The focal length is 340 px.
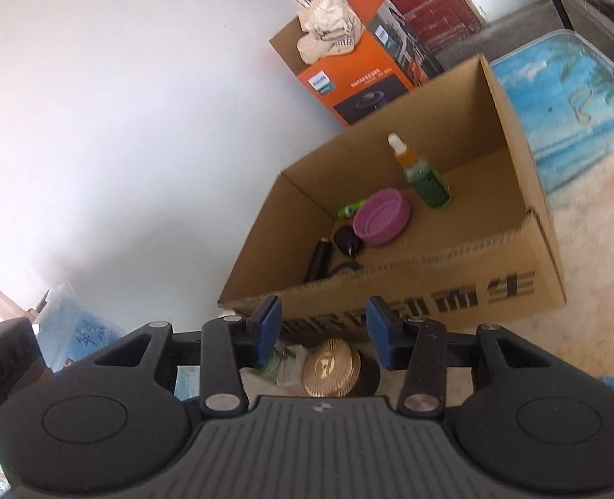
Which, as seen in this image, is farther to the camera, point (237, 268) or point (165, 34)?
point (165, 34)

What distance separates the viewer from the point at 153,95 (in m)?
0.99

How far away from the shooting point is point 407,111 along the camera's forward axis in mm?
334

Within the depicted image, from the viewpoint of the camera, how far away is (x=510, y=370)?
0.06 meters

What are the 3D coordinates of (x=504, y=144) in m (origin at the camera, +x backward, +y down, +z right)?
(-0.319, -0.115, 0.221)

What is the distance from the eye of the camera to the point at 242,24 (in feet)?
4.34

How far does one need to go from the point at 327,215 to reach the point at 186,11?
1.28 meters

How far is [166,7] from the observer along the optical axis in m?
1.06

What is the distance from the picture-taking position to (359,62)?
3.838 ft

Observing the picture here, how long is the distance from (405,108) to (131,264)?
837mm

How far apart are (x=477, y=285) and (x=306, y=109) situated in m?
1.46

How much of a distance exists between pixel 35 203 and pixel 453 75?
38.88 inches

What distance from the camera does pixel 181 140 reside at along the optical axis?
41.25 inches

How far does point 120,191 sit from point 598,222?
1.06m

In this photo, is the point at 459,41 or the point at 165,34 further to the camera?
the point at 459,41

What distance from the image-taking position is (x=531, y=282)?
6.96 inches

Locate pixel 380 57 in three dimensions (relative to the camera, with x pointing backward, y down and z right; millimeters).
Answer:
(-1123, -731, 277)

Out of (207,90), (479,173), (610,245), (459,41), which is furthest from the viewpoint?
(459,41)

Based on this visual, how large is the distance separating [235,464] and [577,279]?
260 mm

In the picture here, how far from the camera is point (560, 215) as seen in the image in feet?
0.76

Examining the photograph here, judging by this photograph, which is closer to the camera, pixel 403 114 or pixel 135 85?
pixel 403 114

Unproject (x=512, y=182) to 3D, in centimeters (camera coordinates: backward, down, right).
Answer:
(-28.9, -6.5, 20.6)

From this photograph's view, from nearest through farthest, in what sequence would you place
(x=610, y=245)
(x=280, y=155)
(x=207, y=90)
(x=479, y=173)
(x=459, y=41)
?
1. (x=610, y=245)
2. (x=479, y=173)
3. (x=207, y=90)
4. (x=280, y=155)
5. (x=459, y=41)
